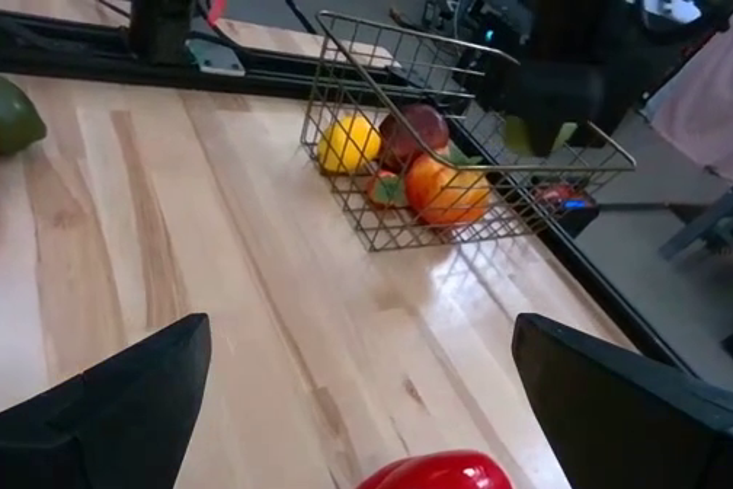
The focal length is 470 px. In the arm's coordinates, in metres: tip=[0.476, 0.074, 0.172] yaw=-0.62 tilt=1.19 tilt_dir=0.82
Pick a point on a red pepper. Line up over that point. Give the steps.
Red pepper: at (442, 488)
Where the gripper would land: below the picture
Gap right in the picture: about 0.082 m
Gap up in the picture: about 0.016 m
Picture right, in the arm's axes = (cos(yaw), sin(yaw)) = (cos(-0.62), sin(-0.62)) = (0.814, -0.581)
Picture up, in the arm's axes = (-sin(yaw), cos(yaw)) = (0.581, 0.814)
Move = gap right * picture right + gap up * picture up = 0.082 * (0.814, -0.581) + 0.016 * (0.581, 0.814) = (0.076, -0.035) m
Target = tip + move = (0.476, 0.074) + (0.076, -0.035) = (0.552, 0.039) m
Length of the move = sqrt(0.076^2 + (-0.035)^2) = 0.084 m
Lined up already (within 0.02 m)? 0.084 >= 0.02, so no
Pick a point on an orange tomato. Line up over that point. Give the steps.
Orange tomato: at (429, 176)
Where the gripper would land: below the picture
Gap right in the picture: about 0.132 m
Gap up in the picture: about 0.312 m
Picture right, in the arm's axes = (cos(yaw), sin(yaw)) = (cos(-0.62), sin(-0.62)) = (0.814, -0.581)
Picture up, in the arm's axes = (-sin(yaw), cos(yaw)) = (0.581, 0.814)
Move = gap right * picture right + gap up * picture up = 0.132 * (0.814, -0.581) + 0.312 * (0.581, 0.814) = (0.289, 0.177) m
Target = tip + move = (0.476, 0.074) + (0.289, 0.177) = (0.765, 0.251) m
Length of the move = sqrt(0.289^2 + 0.177^2) = 0.339 m
Lined up already (within 0.02 m)? 0.339 >= 0.02, so no
